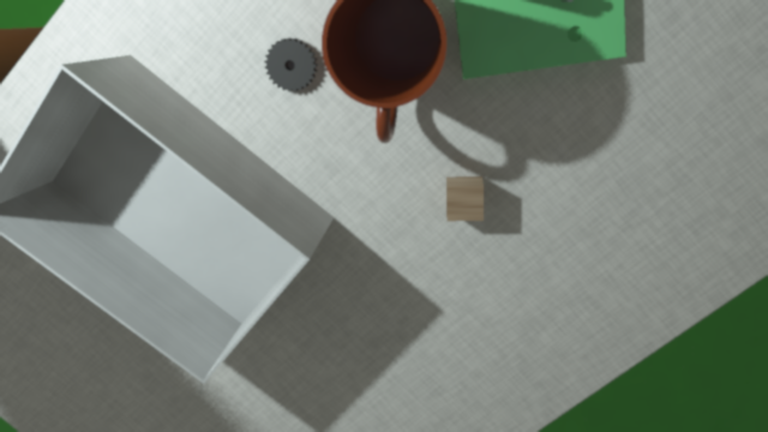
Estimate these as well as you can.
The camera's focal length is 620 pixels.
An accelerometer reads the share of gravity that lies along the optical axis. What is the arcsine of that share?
about 71 deg
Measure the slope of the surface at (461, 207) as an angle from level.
about 0 deg
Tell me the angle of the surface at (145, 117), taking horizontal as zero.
about 90 deg
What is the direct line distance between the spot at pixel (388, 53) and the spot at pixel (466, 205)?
about 5 in
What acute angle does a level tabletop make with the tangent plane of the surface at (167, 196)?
about 0 deg
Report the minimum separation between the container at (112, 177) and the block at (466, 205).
about 4 in
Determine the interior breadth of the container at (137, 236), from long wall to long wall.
about 6 in
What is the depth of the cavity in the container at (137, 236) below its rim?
about 4 in
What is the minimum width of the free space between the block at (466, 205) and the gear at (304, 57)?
about 5 in
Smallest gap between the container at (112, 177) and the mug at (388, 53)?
about 4 in
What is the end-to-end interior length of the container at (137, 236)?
about 8 in
